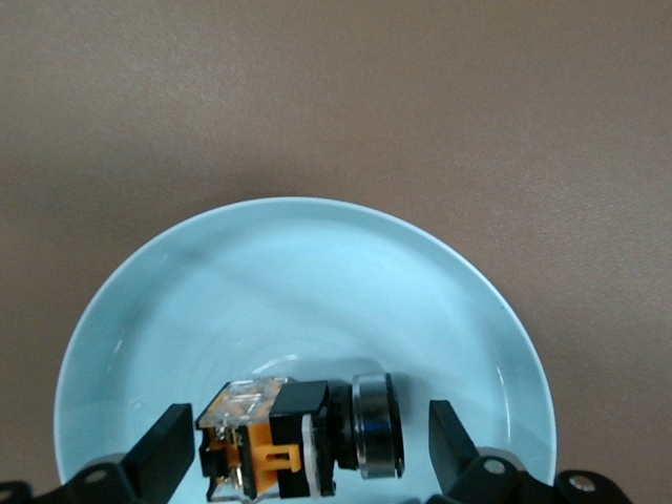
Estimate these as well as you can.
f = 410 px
- left or right to line up w/ the pale blue dish located at 158,314?
- In the photo, the pale blue dish located at 158,314 is found to the left of the gripper.
- L/R offset to the orange switch located at 299,437 from the tips?
- The arm's lateral step to align the jaws with the orange switch located at 299,437 is 0.002 m to the left.
- Using the camera on my hand, how far up or down is the pale blue dish located at 158,314 from where I point?
- Relative to where the jaws point in the wrist view, the pale blue dish located at 158,314 is 0.039 m up.
